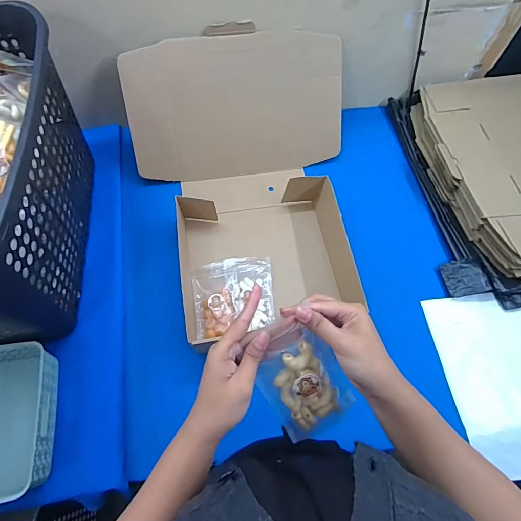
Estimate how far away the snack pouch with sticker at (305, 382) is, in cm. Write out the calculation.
Edges: (274, 336), (331, 425)
Real size ≈ 12.3 cm
Size in pixels = √((331 - 274)² + (425 - 336)²) = 106 px
Focal length ≈ 360 px
Distance = focal length × real size / size in pixels = 360 × 12.3 / 106 = 41.8 cm
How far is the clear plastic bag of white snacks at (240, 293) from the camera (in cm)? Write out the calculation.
Edges: (246, 257), (252, 330)
Real size ≈ 14.9 cm
Size in pixels = √((252 - 246)² + (330 - 257)²) = 73 px
Distance = focal length × real size / size in pixels = 360 × 14.9 / 73 = 73.5 cm
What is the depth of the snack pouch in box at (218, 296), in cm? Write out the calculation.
Edges: (209, 264), (215, 340)
Real size ≈ 15.3 cm
Size in pixels = √((215 - 209)² + (340 - 264)²) = 76 px
Distance = focal length × real size / size in pixels = 360 × 15.3 / 76 = 72.5 cm
